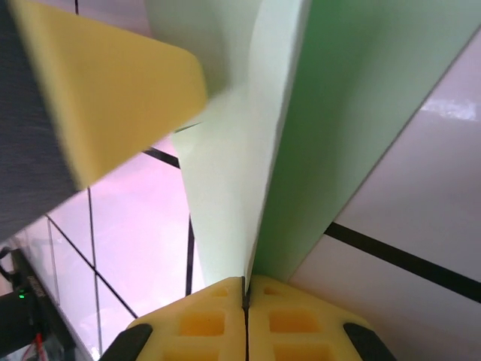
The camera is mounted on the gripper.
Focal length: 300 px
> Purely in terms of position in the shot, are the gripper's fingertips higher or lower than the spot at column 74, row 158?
lower
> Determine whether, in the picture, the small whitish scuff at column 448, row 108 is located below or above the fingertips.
above
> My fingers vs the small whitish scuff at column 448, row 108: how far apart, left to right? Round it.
4 cm to the right
